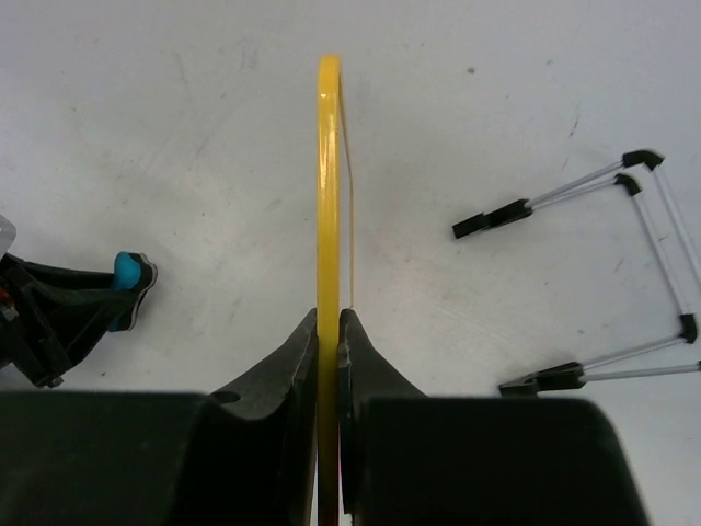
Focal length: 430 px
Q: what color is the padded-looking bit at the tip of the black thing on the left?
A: It's blue.
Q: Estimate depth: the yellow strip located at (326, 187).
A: 11.1 cm
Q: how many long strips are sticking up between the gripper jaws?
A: just one
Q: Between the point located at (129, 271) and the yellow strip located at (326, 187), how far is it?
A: 32.5 cm
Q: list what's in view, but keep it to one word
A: strip
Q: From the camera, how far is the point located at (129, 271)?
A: 37.5 cm
